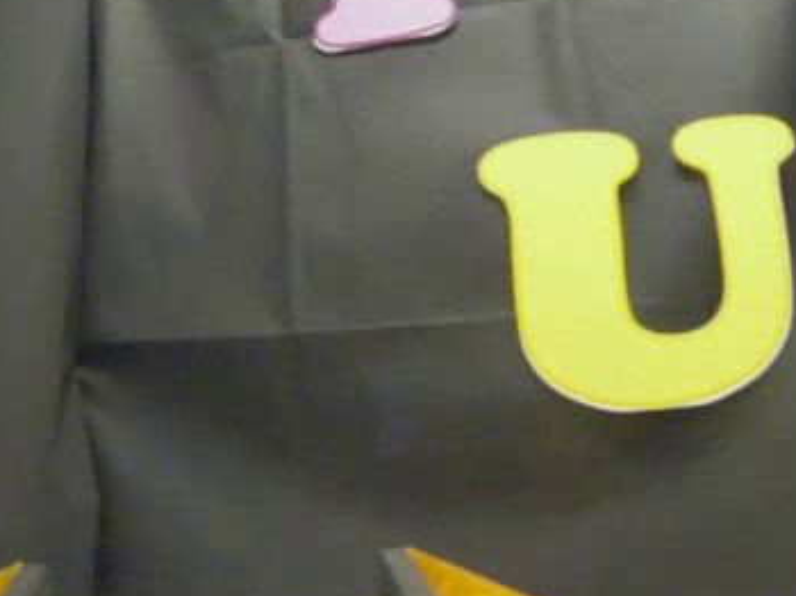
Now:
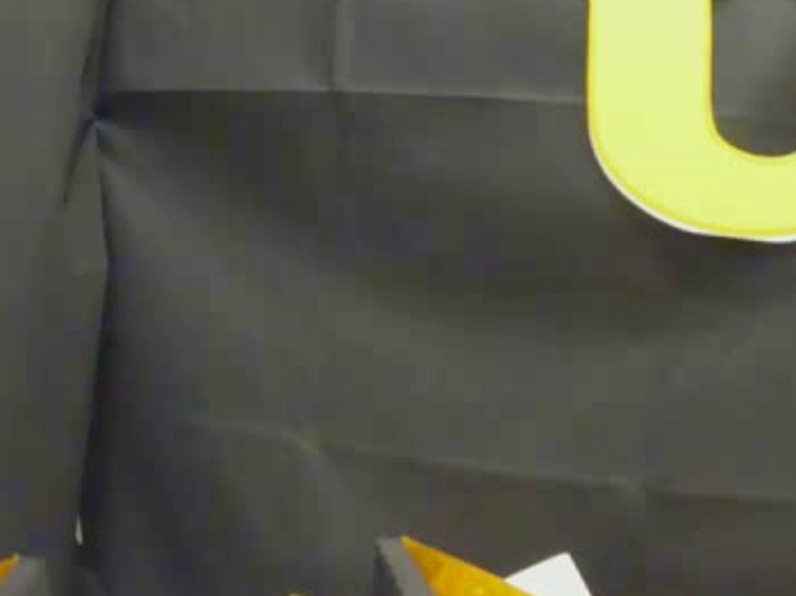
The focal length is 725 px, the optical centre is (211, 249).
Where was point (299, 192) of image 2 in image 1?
[268, 418]
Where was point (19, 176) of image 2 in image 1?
[9, 415]
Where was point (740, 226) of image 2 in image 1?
[666, 398]
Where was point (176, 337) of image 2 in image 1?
[166, 555]
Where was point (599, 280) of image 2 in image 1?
[548, 467]
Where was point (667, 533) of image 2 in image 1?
out of view
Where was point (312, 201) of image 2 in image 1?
[281, 426]
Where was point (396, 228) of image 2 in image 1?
[360, 444]
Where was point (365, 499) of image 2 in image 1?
out of view
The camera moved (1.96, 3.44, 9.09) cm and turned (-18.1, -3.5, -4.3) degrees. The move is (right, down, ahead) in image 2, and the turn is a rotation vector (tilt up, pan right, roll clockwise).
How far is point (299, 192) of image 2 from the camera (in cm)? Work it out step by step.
Match in image 1: (268, 418)
Lens distortion: too large to triangulate
Depth by eye ≈ 80.3 cm
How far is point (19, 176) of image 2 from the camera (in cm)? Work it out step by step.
Match in image 1: (9, 415)
Lens distortion: too large to triangulate
Depth by eye ≈ 84.5 cm
